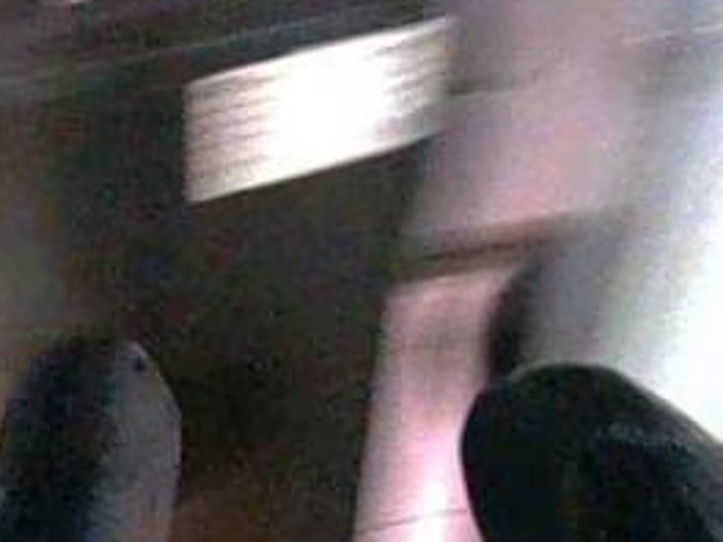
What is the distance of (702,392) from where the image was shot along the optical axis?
1.471ft

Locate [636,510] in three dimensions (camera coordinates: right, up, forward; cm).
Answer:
(1.8, -1.6, 7.5)

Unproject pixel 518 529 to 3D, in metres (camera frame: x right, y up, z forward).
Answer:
(0.012, -0.021, 0.090)

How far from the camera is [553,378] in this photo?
96 millimetres

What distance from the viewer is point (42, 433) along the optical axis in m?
0.079

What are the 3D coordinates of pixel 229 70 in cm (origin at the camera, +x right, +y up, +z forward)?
(-4.2, 6.2, 35.0)

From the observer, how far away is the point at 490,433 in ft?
0.310

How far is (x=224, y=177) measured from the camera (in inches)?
14.51

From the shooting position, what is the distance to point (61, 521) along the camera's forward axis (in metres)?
0.069

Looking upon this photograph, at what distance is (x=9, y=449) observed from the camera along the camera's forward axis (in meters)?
0.079

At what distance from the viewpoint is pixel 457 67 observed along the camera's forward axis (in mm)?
379

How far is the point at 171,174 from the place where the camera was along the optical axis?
361 millimetres
